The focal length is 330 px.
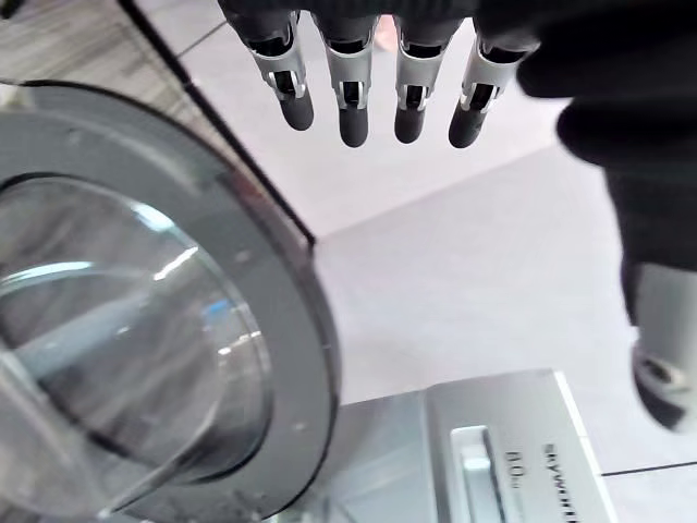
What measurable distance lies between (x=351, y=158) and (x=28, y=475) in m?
1.329

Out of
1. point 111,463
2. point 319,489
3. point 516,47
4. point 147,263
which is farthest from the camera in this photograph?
point 319,489

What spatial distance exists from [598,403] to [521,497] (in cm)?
67.4

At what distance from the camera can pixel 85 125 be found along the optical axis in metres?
0.198

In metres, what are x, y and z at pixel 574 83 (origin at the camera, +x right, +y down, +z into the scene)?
(0.051, -0.044, 0.079)

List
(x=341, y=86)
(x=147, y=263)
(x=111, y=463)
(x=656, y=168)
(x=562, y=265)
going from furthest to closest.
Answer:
(x=562, y=265) > (x=111, y=463) > (x=147, y=263) > (x=341, y=86) > (x=656, y=168)

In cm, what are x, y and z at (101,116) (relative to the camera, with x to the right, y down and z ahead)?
(-15.7, -9.2, 19.8)

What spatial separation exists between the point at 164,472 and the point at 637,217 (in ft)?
1.066

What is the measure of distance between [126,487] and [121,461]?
0.033 metres

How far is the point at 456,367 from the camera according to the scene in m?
0.960

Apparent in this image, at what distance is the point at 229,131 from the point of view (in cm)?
128.9

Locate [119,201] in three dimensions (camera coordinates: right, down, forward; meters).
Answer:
(-0.139, -0.039, 0.189)

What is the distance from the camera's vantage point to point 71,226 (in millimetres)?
195

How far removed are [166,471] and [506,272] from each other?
1.073 meters

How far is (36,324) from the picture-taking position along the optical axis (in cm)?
20.9

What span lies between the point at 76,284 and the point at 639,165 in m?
0.269

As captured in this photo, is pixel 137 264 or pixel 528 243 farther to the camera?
pixel 528 243

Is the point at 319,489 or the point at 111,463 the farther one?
the point at 319,489

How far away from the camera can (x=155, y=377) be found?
22.1cm

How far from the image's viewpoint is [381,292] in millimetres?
1291

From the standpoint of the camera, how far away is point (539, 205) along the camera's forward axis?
4.063 ft

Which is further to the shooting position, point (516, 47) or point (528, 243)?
point (528, 243)

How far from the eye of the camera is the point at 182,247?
0.194 m
